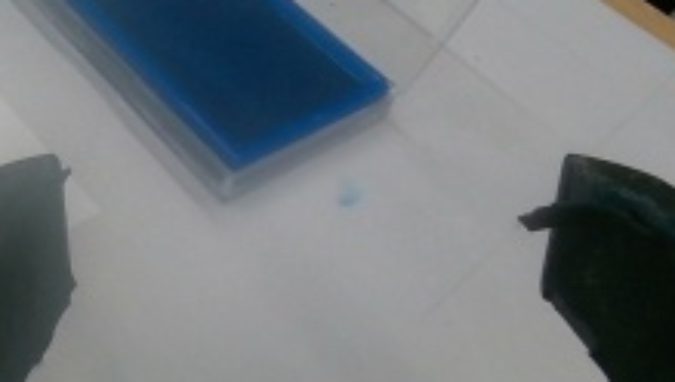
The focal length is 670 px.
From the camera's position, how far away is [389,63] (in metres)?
0.277

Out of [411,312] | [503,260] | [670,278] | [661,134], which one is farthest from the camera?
[661,134]

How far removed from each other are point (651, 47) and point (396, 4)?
20.0 cm

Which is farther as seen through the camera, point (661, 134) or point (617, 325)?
point (661, 134)

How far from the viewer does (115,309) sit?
174 millimetres

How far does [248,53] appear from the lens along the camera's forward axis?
0.243 meters

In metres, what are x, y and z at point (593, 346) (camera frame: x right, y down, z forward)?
(0.033, 0.020, 0.093)

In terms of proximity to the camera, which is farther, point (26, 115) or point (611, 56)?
point (611, 56)

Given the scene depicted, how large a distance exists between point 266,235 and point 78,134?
2.72 inches

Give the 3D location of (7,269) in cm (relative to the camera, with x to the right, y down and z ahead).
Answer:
(-3.7, 0.9, 7.1)

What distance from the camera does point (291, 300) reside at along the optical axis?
197 mm

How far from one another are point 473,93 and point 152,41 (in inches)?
5.75

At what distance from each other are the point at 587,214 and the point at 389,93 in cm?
16.8

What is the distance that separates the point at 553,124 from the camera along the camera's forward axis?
31.0 cm

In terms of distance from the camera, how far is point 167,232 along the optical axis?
19.7 centimetres

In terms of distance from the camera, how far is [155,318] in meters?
0.177

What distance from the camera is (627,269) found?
0.087 metres

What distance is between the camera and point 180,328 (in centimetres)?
17.8

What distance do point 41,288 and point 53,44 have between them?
0.576 ft

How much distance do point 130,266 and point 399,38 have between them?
146 millimetres

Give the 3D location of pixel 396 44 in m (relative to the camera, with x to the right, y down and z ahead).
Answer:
(0.023, -0.059, 0.273)

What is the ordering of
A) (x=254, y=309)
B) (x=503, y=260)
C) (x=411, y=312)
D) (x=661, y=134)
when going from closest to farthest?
(x=254, y=309) → (x=411, y=312) → (x=503, y=260) → (x=661, y=134)

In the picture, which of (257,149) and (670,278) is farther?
(257,149)
